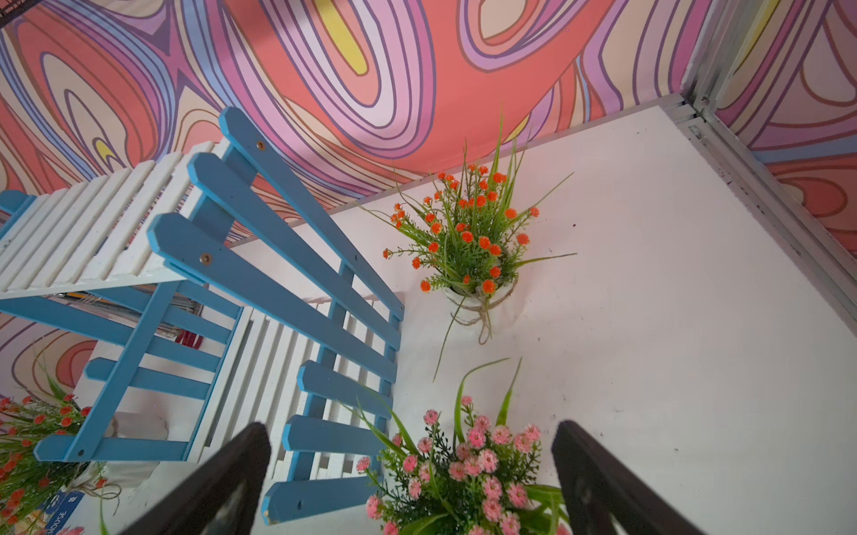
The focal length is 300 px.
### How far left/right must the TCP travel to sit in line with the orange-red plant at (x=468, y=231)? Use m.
0.043 right

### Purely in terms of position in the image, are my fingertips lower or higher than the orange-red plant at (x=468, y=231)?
lower

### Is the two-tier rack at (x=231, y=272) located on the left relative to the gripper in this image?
yes

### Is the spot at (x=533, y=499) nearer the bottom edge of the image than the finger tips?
yes

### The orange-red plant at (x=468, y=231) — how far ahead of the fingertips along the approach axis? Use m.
0.173

